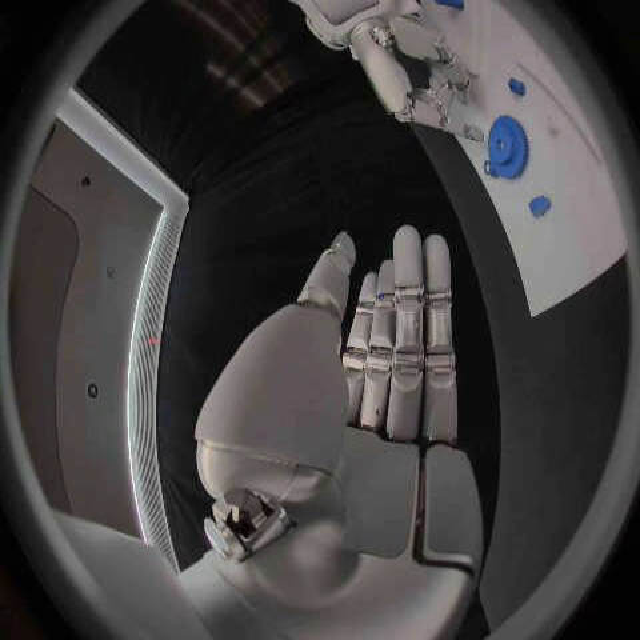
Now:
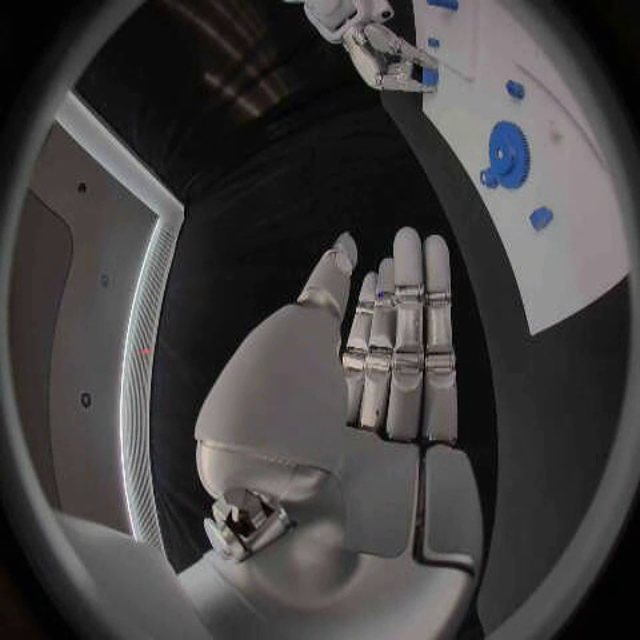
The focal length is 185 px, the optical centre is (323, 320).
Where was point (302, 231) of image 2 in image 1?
[308, 219]
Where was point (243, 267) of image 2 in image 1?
[249, 255]
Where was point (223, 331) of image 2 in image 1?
[229, 318]
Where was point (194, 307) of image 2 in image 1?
[200, 296]
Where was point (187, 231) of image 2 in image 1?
[192, 221]
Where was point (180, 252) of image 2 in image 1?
[185, 242]
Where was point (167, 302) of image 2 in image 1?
[173, 292]
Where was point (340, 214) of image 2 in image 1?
[346, 202]
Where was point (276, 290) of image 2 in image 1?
[283, 277]
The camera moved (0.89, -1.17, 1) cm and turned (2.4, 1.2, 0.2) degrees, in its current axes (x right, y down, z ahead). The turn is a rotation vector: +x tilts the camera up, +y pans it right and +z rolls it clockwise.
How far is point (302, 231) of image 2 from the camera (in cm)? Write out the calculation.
Same point in image 1: (308, 219)
Lens distortion: too large to triangulate
Estimated depth ≈ 81.6 cm
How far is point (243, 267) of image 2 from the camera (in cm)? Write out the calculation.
Same point in image 1: (249, 255)
Lens distortion: too large to triangulate
Estimated depth ≈ 89.2 cm
